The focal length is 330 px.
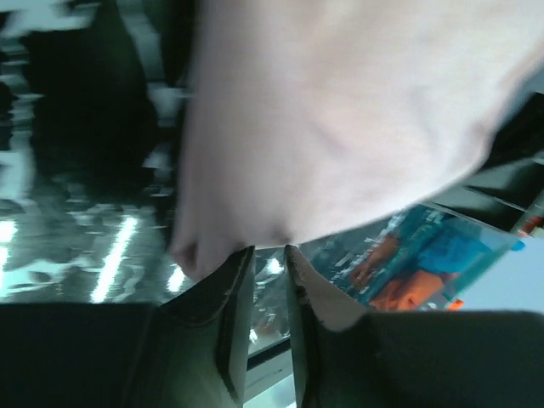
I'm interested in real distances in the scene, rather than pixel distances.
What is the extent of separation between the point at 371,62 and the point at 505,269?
2.783 feet

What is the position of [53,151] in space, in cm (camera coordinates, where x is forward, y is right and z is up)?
(8.2, -5.5, 1.4)

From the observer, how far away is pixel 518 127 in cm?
25.0

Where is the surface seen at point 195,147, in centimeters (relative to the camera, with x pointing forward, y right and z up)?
(10.6, -2.5, 1.9)

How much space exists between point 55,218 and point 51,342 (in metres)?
0.076

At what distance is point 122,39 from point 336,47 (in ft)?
0.202

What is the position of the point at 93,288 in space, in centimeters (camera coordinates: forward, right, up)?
(12.4, -6.8, -3.1)

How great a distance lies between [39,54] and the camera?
0.222 ft

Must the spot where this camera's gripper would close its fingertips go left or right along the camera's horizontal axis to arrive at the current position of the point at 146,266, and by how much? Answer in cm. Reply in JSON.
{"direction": "left", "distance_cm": 5.0}

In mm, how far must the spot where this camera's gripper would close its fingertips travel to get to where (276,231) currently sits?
11

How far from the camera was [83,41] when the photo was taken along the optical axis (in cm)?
7.1

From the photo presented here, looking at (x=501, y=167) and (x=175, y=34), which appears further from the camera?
(x=501, y=167)

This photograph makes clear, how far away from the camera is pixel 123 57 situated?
7.8cm

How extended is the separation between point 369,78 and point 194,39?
64 millimetres

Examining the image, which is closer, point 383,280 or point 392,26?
point 392,26

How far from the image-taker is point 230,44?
8.5cm

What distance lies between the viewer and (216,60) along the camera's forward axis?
0.087 meters

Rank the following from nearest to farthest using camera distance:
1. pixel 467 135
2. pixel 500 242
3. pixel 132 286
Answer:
pixel 132 286 < pixel 467 135 < pixel 500 242

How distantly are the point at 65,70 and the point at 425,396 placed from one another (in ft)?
0.286

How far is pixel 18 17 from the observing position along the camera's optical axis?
0.062 metres

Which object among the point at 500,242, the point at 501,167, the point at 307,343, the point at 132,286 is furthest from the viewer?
the point at 500,242

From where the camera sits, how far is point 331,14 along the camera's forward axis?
94mm

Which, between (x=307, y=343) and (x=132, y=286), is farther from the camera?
(x=132, y=286)

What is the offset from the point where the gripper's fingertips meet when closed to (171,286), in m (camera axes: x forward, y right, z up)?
(0.007, -0.046, -0.018)

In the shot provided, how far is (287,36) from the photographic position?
9.0 cm

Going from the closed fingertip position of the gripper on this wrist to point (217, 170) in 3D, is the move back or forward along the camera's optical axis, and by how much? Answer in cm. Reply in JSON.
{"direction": "back", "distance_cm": 3.7}

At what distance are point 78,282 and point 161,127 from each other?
0.066 m
